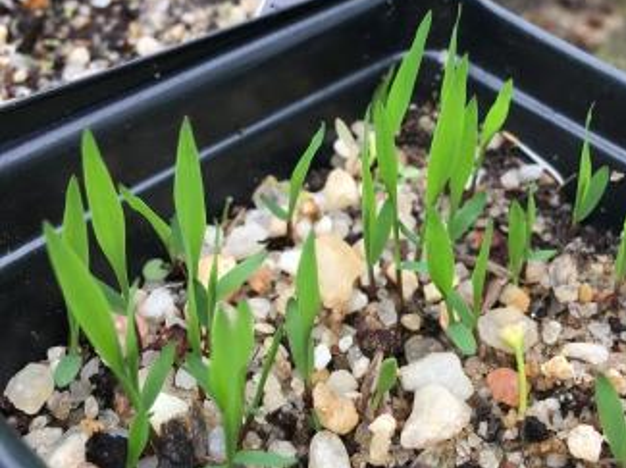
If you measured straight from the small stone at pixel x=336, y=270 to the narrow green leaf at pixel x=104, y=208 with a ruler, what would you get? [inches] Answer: Approx. 1.5 inches.
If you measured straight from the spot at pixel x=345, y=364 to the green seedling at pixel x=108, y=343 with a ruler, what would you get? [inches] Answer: Approx. 1.5 inches.
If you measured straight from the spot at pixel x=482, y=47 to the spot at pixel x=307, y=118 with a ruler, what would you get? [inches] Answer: Approx. 1.1 inches.
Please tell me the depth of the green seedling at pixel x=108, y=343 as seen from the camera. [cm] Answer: Approx. 17.5 centimeters.
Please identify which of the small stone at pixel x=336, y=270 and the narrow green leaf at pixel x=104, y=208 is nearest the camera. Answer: The narrow green leaf.
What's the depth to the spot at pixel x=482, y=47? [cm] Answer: Approx. 23.7 centimeters.
